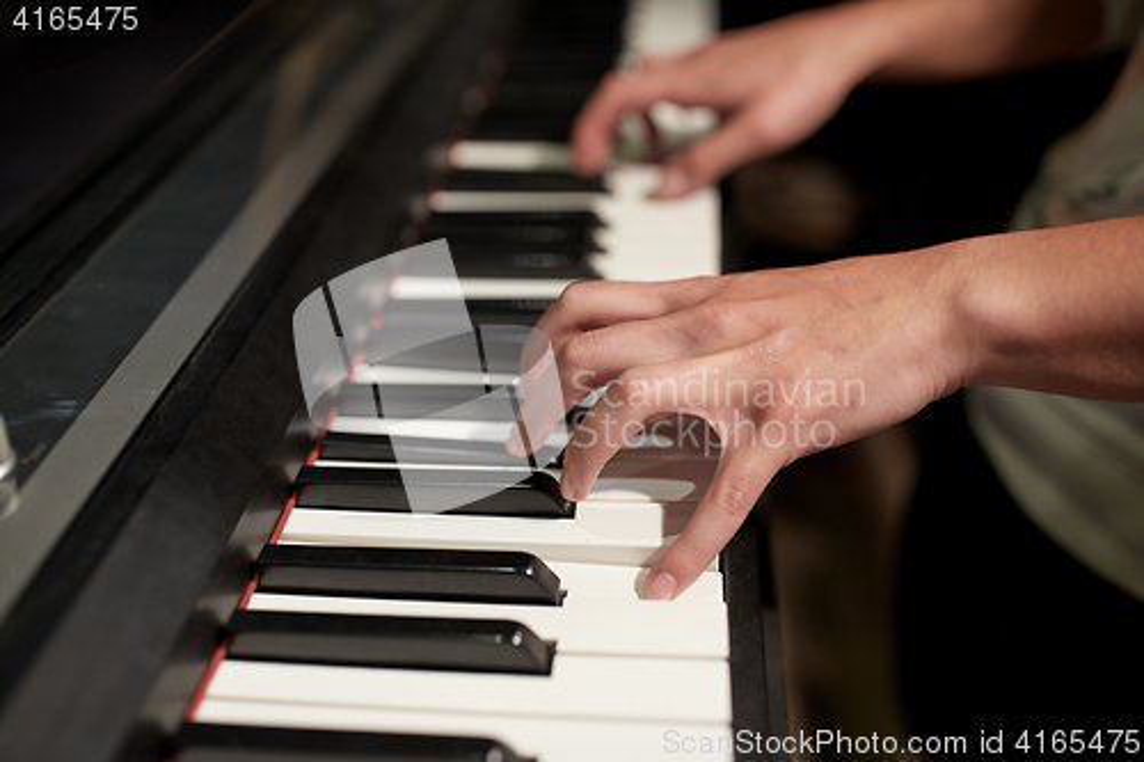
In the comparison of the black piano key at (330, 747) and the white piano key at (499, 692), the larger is the white piano key.
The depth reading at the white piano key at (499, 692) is 34.0 cm.
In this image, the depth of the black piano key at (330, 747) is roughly 32.2 cm.
